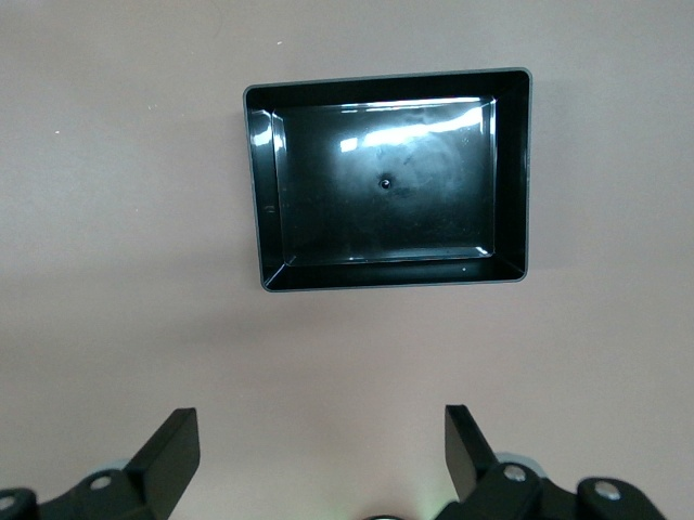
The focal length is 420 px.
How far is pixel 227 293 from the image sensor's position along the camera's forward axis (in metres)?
0.624

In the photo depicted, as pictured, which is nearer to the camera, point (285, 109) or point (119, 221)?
point (285, 109)

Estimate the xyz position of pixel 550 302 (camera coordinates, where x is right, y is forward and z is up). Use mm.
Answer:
(291, 606, -60)

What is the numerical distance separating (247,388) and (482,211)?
44.2cm

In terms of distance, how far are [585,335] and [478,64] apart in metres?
0.413

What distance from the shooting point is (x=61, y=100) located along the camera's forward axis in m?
0.574

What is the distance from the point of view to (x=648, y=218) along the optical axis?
57.4cm

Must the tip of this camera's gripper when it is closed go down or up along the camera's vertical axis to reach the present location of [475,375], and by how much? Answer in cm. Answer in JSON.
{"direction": "down", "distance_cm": 11.3}

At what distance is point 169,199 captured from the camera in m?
0.597

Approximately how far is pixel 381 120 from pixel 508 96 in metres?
0.162

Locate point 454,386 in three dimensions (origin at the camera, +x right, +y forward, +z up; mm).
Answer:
(160, 639, -190)

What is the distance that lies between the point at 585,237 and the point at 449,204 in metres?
0.196

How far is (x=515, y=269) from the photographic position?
1.698 feet

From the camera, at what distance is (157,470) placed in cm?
11.8

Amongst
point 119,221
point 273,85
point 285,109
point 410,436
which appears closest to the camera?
point 273,85

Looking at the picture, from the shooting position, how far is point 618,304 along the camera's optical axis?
0.601 m

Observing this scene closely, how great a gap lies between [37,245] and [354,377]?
0.513 metres

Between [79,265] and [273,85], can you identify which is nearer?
[273,85]

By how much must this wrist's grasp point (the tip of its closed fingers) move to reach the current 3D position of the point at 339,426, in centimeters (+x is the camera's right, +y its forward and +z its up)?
(-0.5, 49.9, -20.1)

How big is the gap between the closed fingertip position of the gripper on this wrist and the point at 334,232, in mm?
448

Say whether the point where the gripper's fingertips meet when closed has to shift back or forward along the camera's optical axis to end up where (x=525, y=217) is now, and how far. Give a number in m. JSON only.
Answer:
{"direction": "forward", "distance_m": 0.336}

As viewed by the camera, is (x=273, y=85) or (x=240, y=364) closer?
(x=273, y=85)

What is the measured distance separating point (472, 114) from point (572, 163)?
0.497ft

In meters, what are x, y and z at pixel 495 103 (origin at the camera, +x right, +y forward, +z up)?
(0.192, 0.551, 0.209)

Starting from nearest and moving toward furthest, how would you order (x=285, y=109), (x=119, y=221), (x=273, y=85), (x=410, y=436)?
(x=273, y=85) < (x=285, y=109) < (x=119, y=221) < (x=410, y=436)

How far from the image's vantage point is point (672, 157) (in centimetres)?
55.5

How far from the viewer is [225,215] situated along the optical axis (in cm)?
60.0
